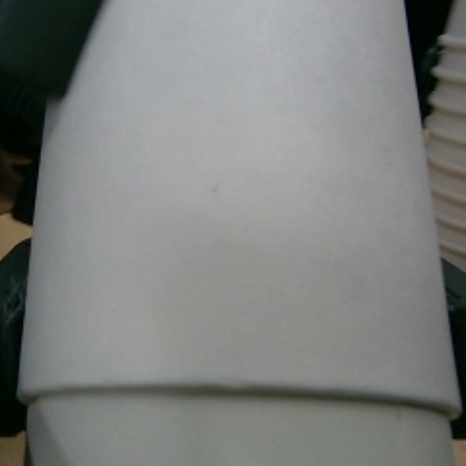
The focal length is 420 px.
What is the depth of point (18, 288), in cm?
7.1
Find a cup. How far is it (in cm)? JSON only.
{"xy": [233, 193], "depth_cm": 5.3}
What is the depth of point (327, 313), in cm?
5.2
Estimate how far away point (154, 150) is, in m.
0.057
